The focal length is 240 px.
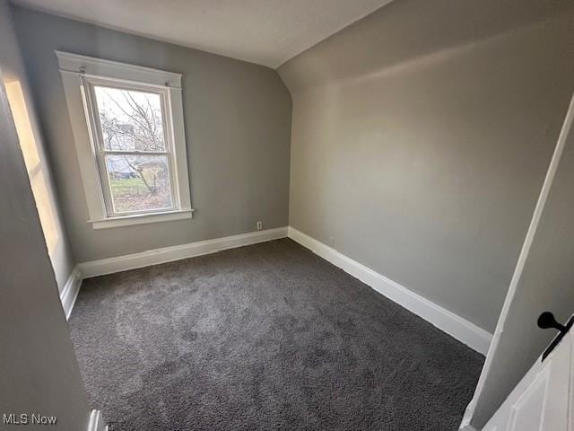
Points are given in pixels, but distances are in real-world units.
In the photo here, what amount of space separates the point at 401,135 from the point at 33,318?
2.51 m

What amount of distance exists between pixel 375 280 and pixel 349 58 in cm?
223

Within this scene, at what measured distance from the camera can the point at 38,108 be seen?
2039mm

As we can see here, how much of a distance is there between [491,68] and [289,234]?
2.92m

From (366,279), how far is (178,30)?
10.1 ft

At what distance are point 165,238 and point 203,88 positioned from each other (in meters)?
1.82

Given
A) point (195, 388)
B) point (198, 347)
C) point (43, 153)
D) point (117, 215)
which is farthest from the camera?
point (117, 215)

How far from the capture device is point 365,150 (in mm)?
2480

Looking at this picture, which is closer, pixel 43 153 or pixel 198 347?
pixel 198 347

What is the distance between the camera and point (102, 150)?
238 cm

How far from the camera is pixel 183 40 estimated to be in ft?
7.91

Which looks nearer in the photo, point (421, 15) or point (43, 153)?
point (421, 15)

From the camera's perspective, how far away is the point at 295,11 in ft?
5.97

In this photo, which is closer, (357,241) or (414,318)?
(414,318)

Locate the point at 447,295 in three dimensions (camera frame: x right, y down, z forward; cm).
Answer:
(132, 66, 195)

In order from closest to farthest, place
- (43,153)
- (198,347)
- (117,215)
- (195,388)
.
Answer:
1. (195,388)
2. (198,347)
3. (43,153)
4. (117,215)

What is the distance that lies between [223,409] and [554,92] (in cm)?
255

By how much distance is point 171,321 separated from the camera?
1958mm

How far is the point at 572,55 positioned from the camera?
1.26 metres

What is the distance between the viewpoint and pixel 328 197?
119 inches

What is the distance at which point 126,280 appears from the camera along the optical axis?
98.5 inches

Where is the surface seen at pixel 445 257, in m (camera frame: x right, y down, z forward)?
(1.30, 0.34, 1.95)

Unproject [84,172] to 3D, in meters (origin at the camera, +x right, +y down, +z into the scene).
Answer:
(-1.97, -0.41, 2.31)
